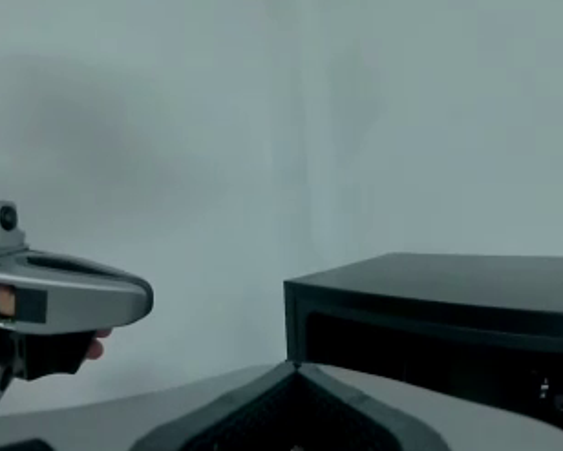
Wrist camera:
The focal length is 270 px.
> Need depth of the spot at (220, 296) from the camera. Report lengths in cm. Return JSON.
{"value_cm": 66.8}
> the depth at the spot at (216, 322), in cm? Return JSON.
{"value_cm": 65.8}
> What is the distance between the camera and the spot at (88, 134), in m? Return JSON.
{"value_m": 0.472}
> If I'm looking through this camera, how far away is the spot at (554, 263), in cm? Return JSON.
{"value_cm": 30.9}
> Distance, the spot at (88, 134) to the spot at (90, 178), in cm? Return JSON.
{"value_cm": 8.7}
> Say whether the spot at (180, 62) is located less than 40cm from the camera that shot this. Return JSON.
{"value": false}
